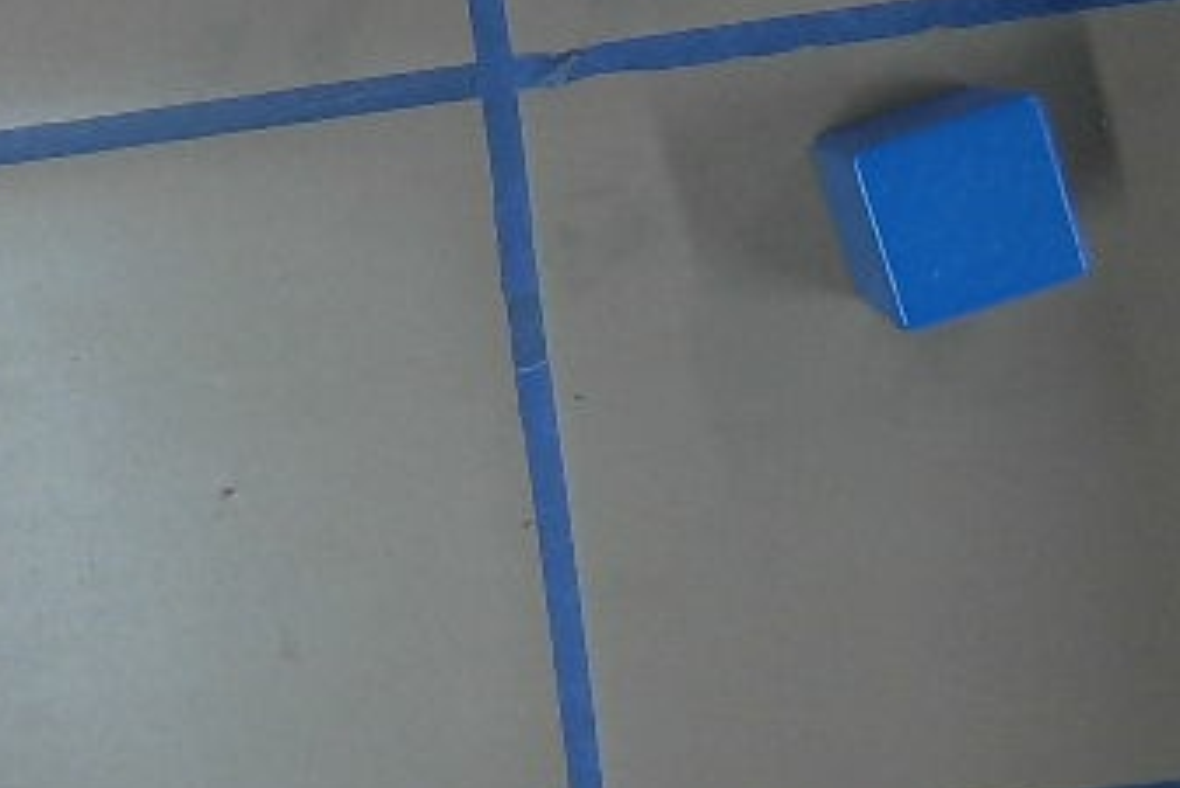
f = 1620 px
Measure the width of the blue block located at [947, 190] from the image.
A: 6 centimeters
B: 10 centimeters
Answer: A
